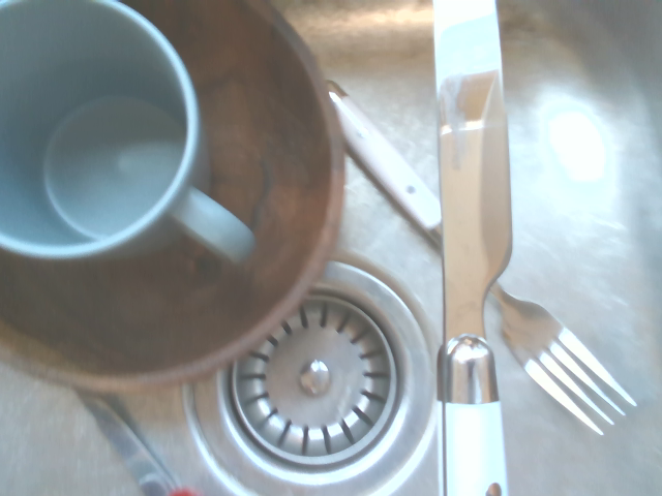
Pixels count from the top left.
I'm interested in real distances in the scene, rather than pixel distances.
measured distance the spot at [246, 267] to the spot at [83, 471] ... 12 centimeters
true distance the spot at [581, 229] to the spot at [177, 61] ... 20 centimeters
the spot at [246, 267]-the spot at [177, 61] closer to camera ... The spot at [177, 61]
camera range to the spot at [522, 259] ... 30 centimeters
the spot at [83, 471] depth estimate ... 28 centimeters
